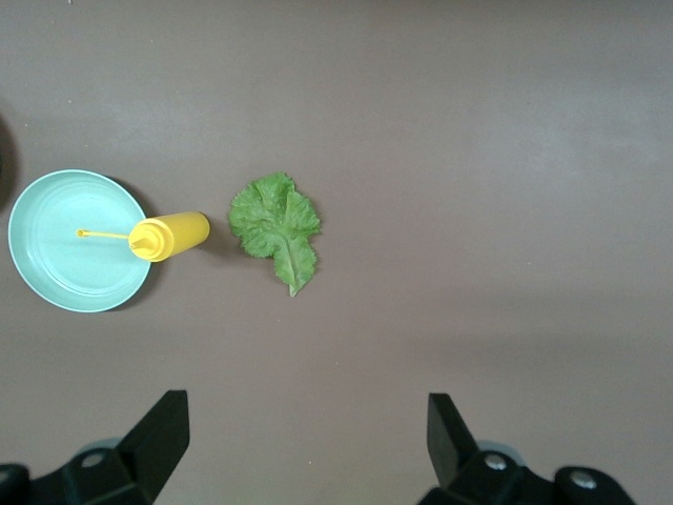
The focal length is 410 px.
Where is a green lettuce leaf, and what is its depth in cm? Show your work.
Position in the image: (274, 220)
Edges: (245, 188), (313, 266)
Apparent size = √((313 - 245)² + (266 - 188)²) = 103 px
Actual size ≈ 14.4 cm
Distance from the camera = focal length · actual size / apparent size = 410 · 14.4 / 103 = 57.3 cm
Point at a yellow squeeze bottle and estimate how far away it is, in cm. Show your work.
Position in the image: (158, 239)
Edges: (161, 215), (177, 253)
Apparent size = √((177 - 161)² + (253 - 215)²) = 41 px
Actual size ≈ 4.5 cm
Distance from the camera = focal length · actual size / apparent size = 410 · 4.5 / 41 = 45.0 cm
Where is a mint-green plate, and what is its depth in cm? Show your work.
Position in the image: (89, 274)
Edges: (70, 169), (85, 311)
Apparent size = √((85 - 70)² + (311 - 169)²) = 143 px
Actual size ≈ 19.8 cm
Distance from the camera = focal length · actual size / apparent size = 410 · 19.8 / 143 = 56.8 cm
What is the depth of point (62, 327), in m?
0.60
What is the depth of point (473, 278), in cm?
58.1
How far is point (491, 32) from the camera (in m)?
0.53
